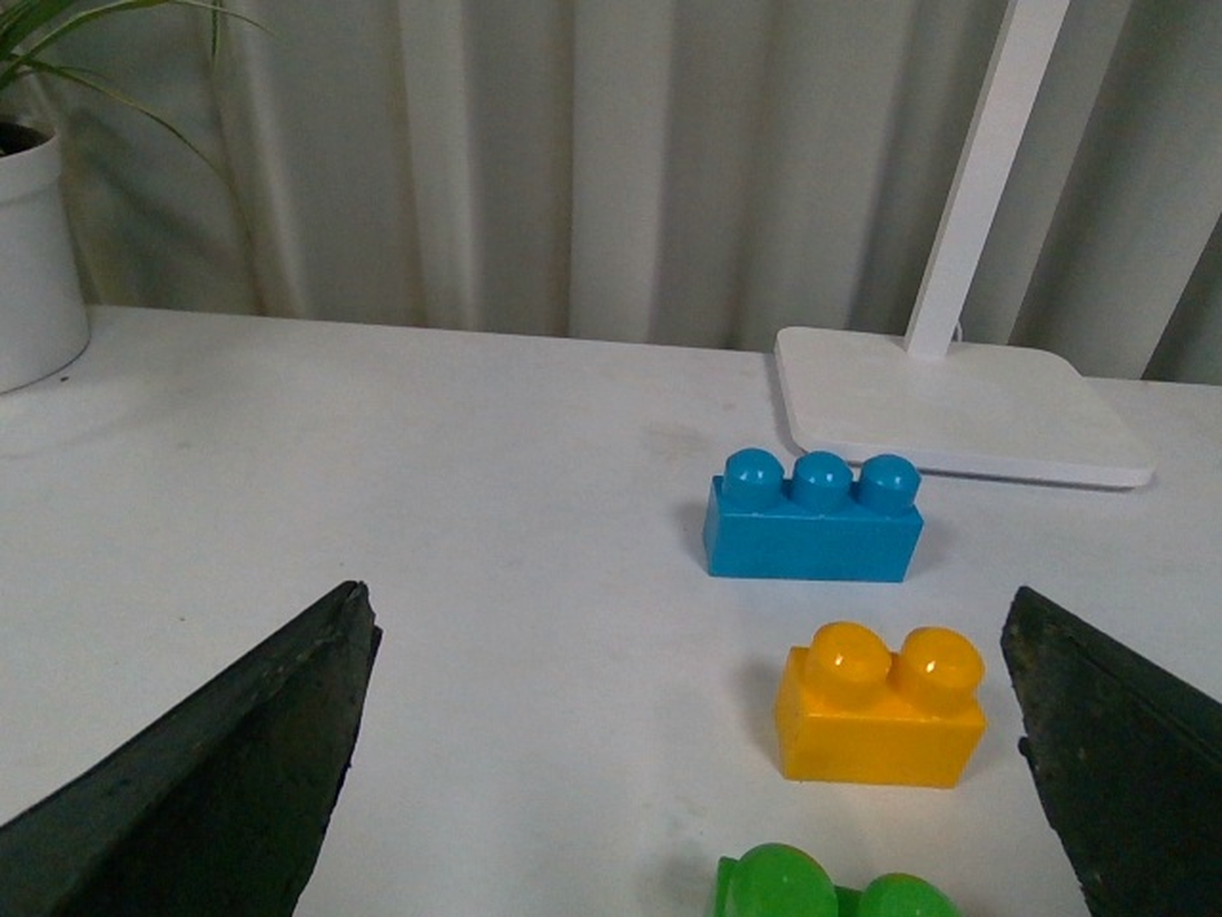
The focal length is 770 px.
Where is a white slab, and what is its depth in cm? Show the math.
Location: (990, 411)
Edge pixels: (783, 391), (1123, 423)
Apparent size = sqrt((1123 - 783)^2 + (423 - 391)^2) = 342 px
True size: about 21.9 cm
Depth = focal length * true size / apparent size = 770 * 21.9 / 342 = 49.3 cm
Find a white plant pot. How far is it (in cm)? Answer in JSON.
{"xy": [44, 325], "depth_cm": 47.1}
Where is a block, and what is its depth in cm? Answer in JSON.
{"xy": [867, 715], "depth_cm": 25.5}
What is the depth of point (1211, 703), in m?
0.077
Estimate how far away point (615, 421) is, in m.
0.483
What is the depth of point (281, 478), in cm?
41.5
